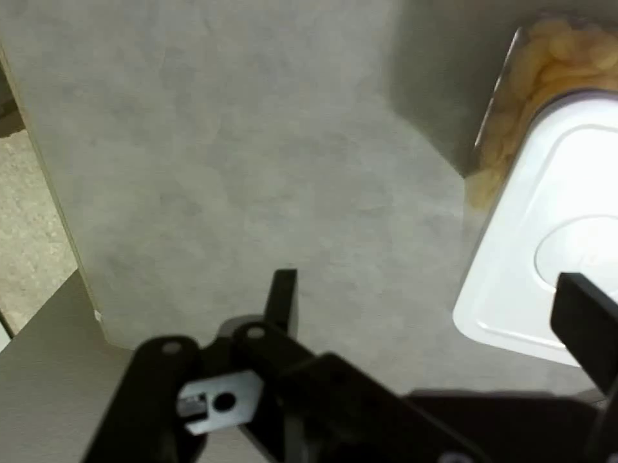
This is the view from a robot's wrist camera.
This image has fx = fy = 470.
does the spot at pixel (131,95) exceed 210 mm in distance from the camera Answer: Yes.
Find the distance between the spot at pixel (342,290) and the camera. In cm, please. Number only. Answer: 53.2
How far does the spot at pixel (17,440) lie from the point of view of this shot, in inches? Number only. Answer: 28.2
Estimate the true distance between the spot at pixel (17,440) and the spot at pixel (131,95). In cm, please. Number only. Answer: 57.3
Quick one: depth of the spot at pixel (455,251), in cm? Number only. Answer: 45.4
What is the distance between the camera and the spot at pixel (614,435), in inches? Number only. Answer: 2.8
